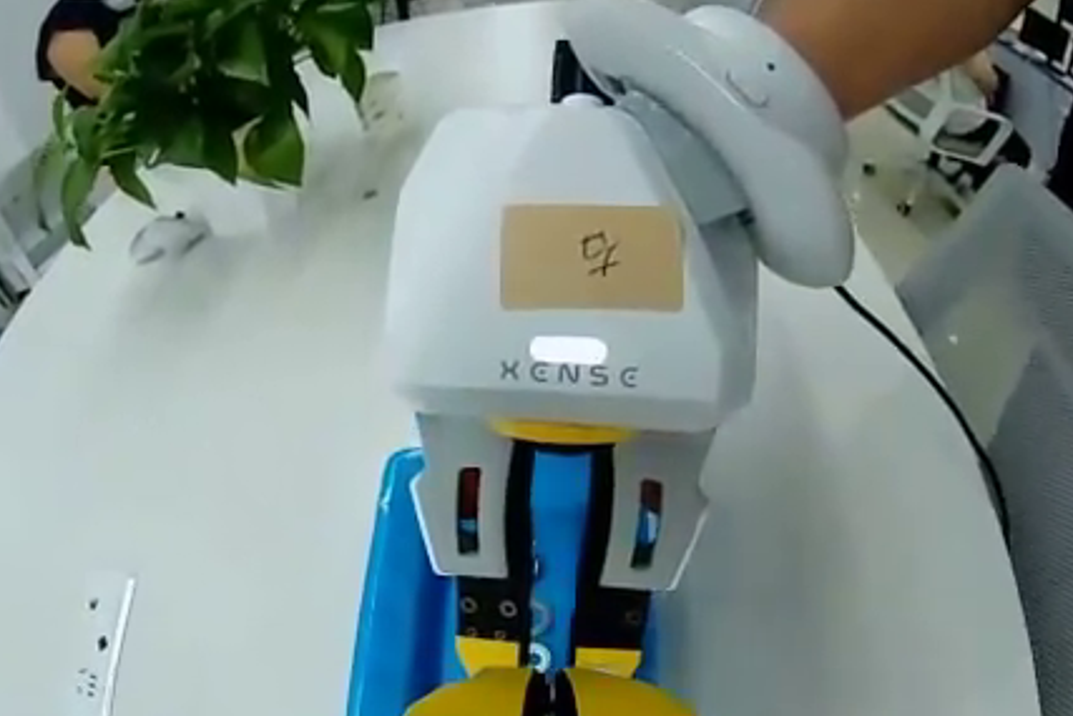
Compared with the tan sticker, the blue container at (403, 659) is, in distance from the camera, farther.
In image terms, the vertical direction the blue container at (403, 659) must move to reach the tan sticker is up.
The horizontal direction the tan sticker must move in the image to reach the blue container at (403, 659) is left.
